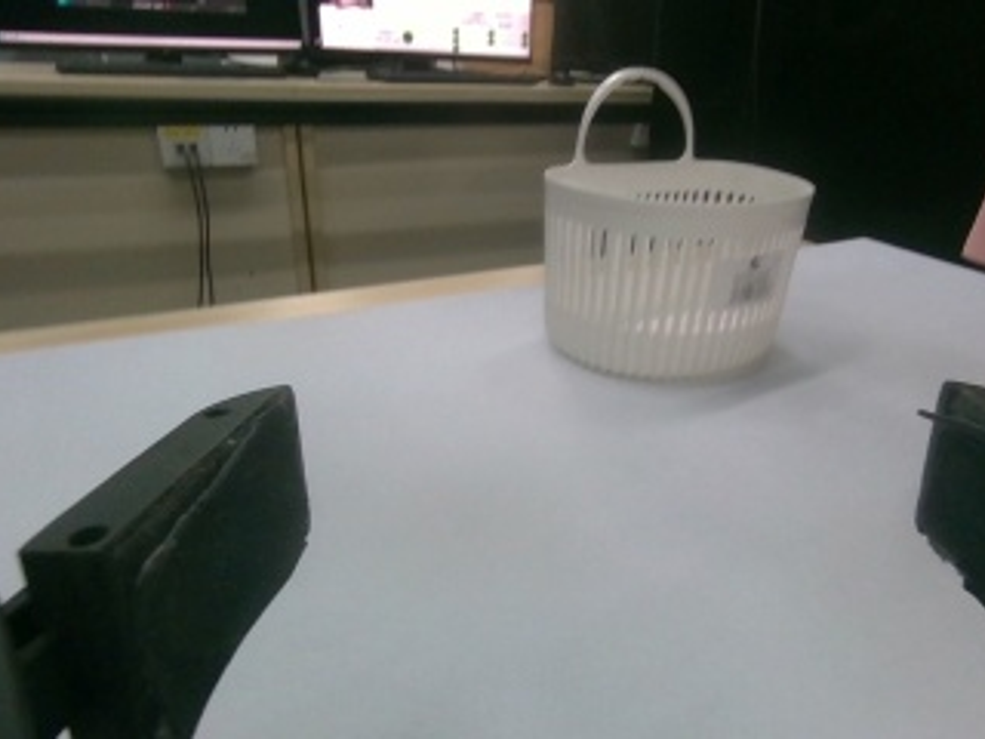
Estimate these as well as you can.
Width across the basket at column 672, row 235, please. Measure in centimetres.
14.0
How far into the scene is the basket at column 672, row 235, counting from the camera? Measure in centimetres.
32.8
